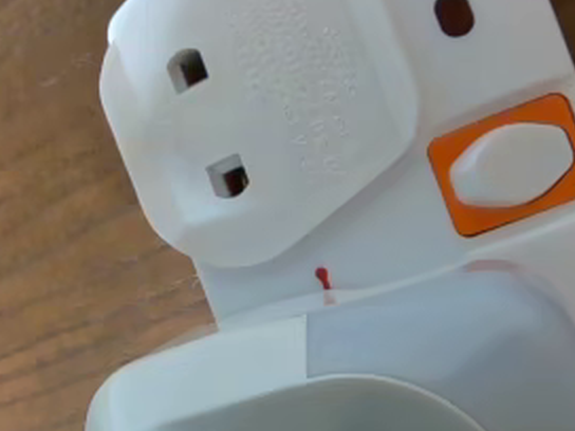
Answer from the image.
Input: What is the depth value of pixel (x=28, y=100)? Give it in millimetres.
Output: 152mm
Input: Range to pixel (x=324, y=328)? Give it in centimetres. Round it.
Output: 8cm
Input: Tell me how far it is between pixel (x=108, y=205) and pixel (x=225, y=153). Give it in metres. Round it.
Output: 0.05m
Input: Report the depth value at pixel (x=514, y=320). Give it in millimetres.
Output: 76mm
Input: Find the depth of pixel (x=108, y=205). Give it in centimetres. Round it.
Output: 15cm
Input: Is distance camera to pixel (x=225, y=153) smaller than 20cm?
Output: yes
